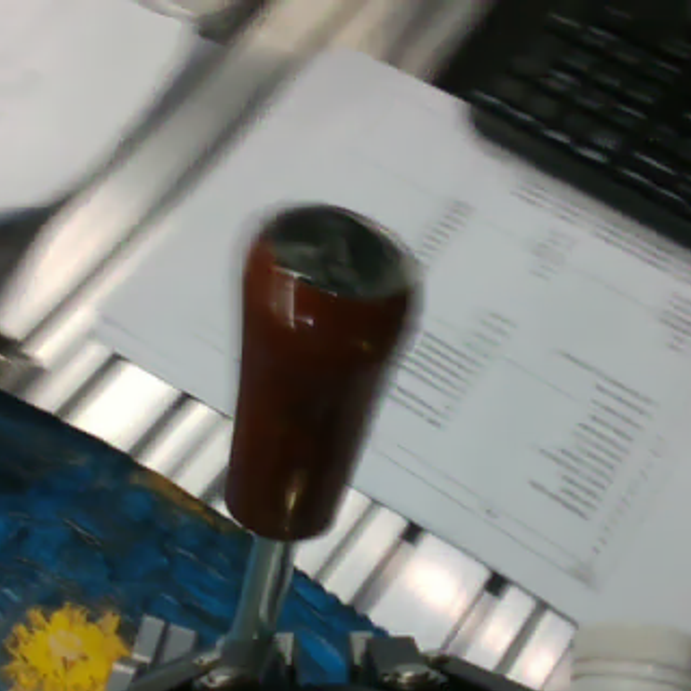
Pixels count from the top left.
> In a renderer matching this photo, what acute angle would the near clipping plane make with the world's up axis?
61 deg.
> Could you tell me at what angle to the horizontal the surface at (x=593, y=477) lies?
0 deg.
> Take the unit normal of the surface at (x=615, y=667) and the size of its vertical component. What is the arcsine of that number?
68 deg.
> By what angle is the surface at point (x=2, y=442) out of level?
0 deg.
